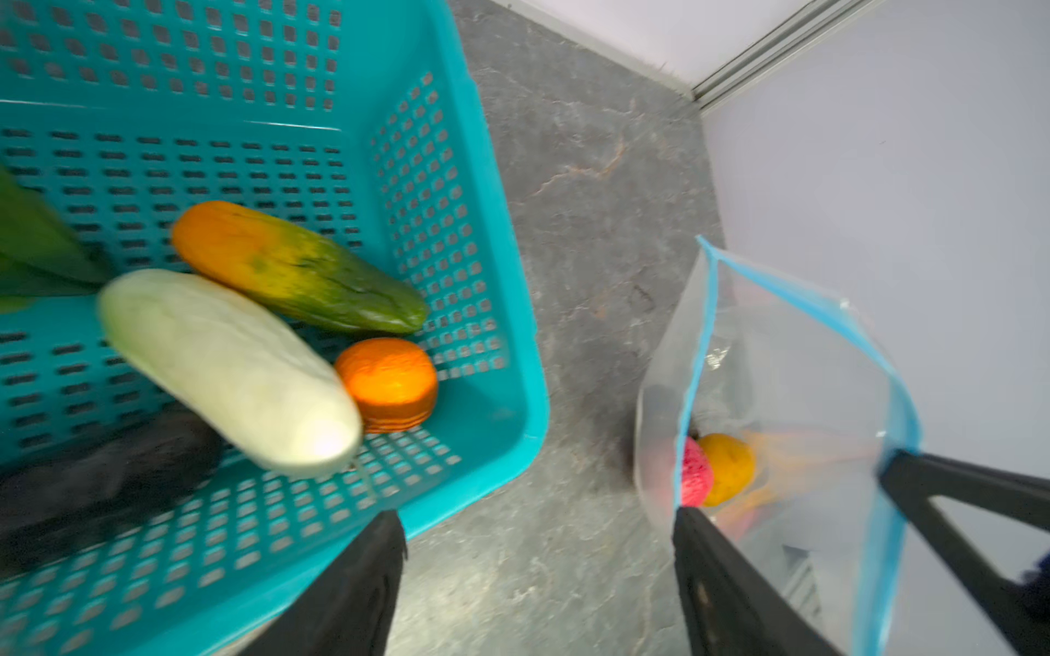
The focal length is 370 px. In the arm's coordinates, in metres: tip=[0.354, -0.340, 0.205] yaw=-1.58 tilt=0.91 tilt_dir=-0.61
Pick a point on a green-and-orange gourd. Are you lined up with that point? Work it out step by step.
Green-and-orange gourd: pixel (253, 251)
Spot straight below the gripper: (406, 487)
Error right in the picture ≈ -0.070 m
Error up in the picture ≈ 0.105 m
Picture right, in the arm's axes = (cos(yaw), sin(yaw)) = (cos(-1.58), sin(-1.58)) = (-0.009, -1.000)
Picture up, in the arm's axes = (-sin(yaw), cos(yaw)) = (1.000, -0.009)
Move = error right × picture right + error up × picture up = -0.070 × (-0.009, -1.000) + 0.105 × (1.000, -0.009) = (0.106, 0.069) m
Goal = tip + move = (0.354, -0.340) + (0.106, 0.069) = (0.460, -0.271) m
Distance to move = √(0.106² + 0.069²) = 0.126 m
Lined up (within 0.02 m)? 0.126 ≥ 0.02, so no
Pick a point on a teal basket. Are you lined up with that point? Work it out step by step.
Teal basket: pixel (304, 110)
Spot straight below the gripper: (406, 487)
Error right in the picture ≈ -0.058 m
Error up in the picture ≈ 0.209 m
Picture right, in the arm's axes = (cos(yaw), sin(yaw)) = (cos(-1.58), sin(-1.58)) = (-0.009, -1.000)
Picture up, in the arm's axes = (-sin(yaw), cos(yaw)) = (1.000, -0.009)
Move = error right × picture right + error up × picture up = -0.058 × (-0.009, -1.000) + 0.209 × (1.000, -0.009) = (0.210, 0.056) m
Goal = tip + move = (0.354, -0.340) + (0.210, 0.056) = (0.564, -0.284) m
Distance to move = √(0.210² + 0.056²) = 0.217 m
Lined up (within 0.02 m)? 0.217 ≥ 0.02, so no
